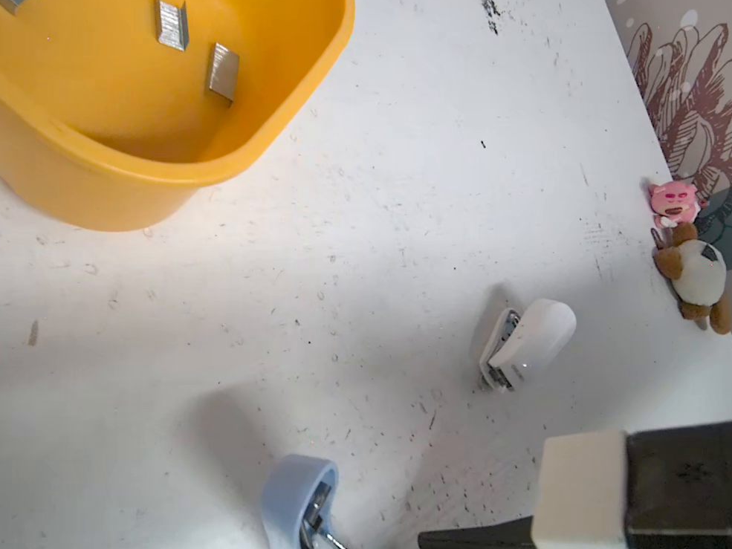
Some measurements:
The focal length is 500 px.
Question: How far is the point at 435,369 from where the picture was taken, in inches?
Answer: ~10.9in.

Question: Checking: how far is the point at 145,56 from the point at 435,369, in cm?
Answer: ~20.0cm.

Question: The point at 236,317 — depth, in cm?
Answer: ~20.9cm.

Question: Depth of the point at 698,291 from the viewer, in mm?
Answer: ~512mm.

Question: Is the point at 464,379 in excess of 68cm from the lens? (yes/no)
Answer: No.

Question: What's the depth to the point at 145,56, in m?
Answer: ~0.219m.

